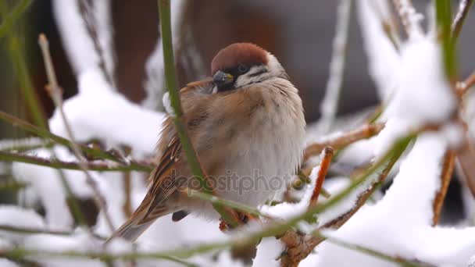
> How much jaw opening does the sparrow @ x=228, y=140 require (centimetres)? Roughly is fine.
That'd be about 6 centimetres.
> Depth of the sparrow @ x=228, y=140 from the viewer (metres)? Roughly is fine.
Estimated at 0.37 metres.
